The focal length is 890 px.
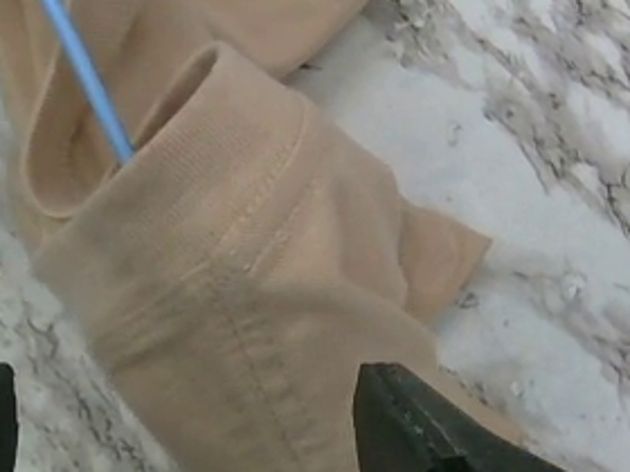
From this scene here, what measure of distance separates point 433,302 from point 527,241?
0.178ft

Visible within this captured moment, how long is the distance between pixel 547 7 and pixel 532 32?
16 mm

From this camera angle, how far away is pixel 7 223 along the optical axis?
40.1 centimetres

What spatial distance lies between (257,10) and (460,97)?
0.102 metres

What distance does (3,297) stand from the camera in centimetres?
38.9

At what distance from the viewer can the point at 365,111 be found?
1.371ft

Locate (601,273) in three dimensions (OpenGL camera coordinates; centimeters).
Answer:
(12.1, -1.6, -38.9)

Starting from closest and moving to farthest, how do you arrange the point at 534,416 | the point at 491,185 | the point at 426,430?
the point at 426,430
the point at 534,416
the point at 491,185

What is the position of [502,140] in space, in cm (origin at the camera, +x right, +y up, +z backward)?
(8.4, 4.3, -41.1)

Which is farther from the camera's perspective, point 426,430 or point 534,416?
point 534,416

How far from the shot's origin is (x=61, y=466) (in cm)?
36.2

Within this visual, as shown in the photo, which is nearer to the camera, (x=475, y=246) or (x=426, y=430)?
(x=426, y=430)

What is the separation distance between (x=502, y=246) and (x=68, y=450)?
0.676ft

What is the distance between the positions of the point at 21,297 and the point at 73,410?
0.190ft

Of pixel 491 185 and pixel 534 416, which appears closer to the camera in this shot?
pixel 534 416

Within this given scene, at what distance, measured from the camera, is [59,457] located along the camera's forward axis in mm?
364

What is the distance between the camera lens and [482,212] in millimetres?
399

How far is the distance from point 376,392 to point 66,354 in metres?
0.270

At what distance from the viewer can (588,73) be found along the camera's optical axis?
42.2 cm

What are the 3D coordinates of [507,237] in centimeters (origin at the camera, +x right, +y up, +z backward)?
(8.3, -0.1, -39.5)

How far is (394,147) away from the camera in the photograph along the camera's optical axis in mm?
411

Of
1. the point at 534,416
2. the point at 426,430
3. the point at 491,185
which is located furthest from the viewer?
the point at 491,185

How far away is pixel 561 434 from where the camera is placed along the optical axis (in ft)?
1.197
